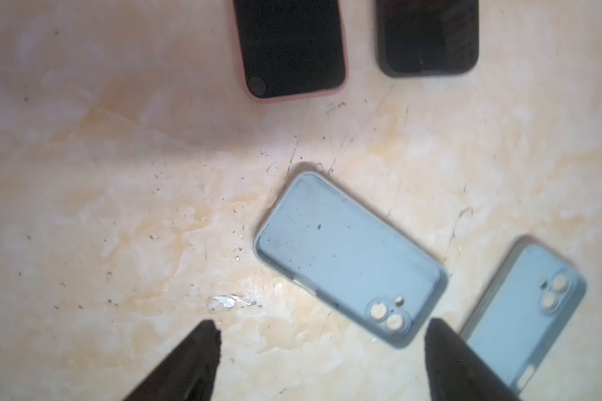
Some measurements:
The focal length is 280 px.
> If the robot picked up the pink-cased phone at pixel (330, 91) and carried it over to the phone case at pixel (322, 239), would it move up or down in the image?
down
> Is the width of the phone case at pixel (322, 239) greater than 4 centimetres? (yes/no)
Yes.
